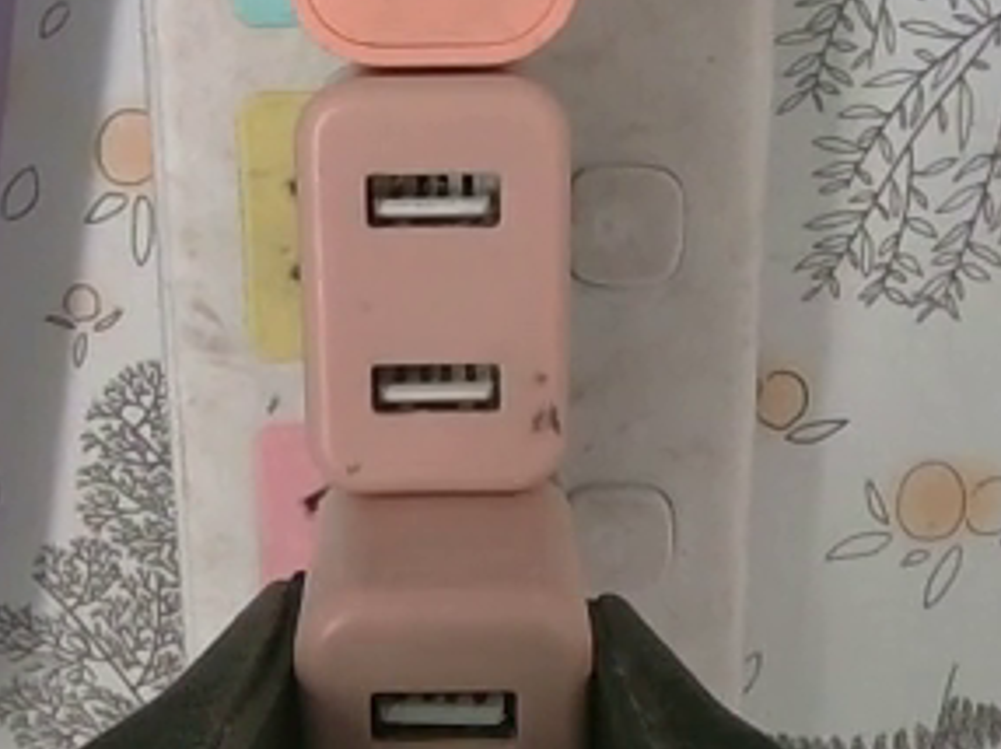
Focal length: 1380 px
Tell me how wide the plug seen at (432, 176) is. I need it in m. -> About 0.021 meters, judging by the image.
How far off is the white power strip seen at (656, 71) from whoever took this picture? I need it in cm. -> I'd say 16.9 centimeters.
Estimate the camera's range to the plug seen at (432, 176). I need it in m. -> Looks like 0.110 meters.
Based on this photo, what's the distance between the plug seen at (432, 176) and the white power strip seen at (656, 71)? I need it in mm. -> ~68 millimeters
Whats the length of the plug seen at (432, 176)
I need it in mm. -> It's about 34 millimeters long.
